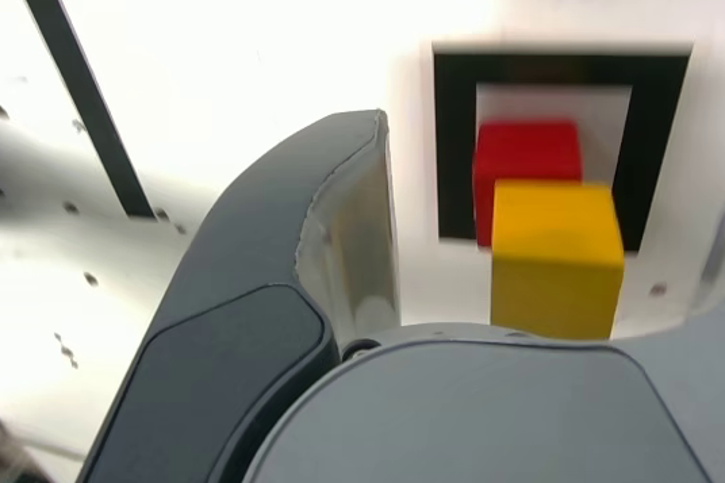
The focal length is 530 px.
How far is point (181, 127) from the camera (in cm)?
27.0
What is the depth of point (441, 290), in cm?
29.8
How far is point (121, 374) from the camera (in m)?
0.436
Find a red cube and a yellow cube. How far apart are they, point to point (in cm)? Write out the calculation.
Red cube: at (537, 150), depth: about 20.6 cm
Yellow cube: at (555, 244), depth: about 16.9 cm
Gap across the image: about 3.1 cm
Depth gap = 20.6 - 16.9 = 3.7 cm
Distance = sqrt(gap across the image^2 + depth gap^2) = sqrt(3.1^2 + 3.7^2) = 4.8 cm
